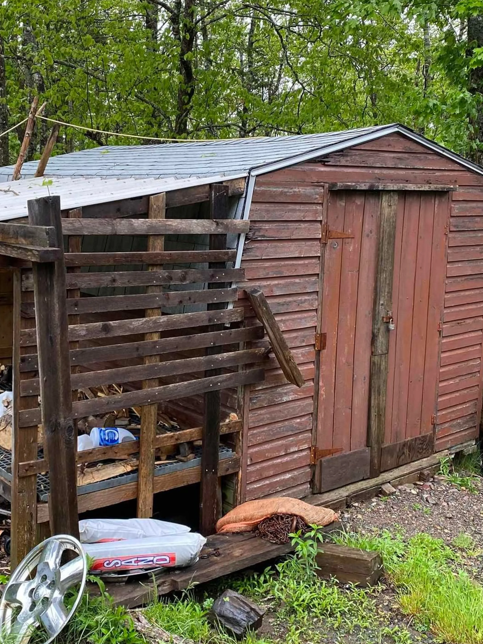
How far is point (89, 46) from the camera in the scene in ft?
38.7

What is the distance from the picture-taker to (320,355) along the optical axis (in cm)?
605

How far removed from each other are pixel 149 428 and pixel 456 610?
2364 mm

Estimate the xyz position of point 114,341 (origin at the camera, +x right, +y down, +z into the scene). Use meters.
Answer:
(-1.11, 0.17, 5.84)

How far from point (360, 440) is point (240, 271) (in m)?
2.39

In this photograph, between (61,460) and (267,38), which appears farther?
(267,38)

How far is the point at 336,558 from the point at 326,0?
37.4 feet

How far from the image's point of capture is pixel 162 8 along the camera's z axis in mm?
13650

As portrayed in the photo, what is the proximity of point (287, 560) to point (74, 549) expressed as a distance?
1.73m

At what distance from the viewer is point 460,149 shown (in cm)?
939

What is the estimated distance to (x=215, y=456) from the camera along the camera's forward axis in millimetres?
5245

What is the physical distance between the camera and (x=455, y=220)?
7.23 metres

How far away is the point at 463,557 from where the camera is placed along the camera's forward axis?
5.62 metres

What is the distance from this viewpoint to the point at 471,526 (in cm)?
631

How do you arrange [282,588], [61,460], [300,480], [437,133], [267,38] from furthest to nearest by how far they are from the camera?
[267,38] > [437,133] > [300,480] > [282,588] > [61,460]

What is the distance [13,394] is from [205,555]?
188 cm

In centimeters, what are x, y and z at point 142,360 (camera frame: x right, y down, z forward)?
(-80, 31, 544)

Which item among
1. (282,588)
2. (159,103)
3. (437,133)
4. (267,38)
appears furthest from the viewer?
(267,38)

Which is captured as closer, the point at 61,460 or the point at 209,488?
the point at 61,460

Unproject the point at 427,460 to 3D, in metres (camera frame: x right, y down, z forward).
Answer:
(2.00, 1.49, 7.42)

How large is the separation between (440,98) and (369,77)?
173 inches

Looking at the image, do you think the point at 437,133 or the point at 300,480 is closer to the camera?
the point at 300,480

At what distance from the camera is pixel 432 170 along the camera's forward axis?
6790 mm
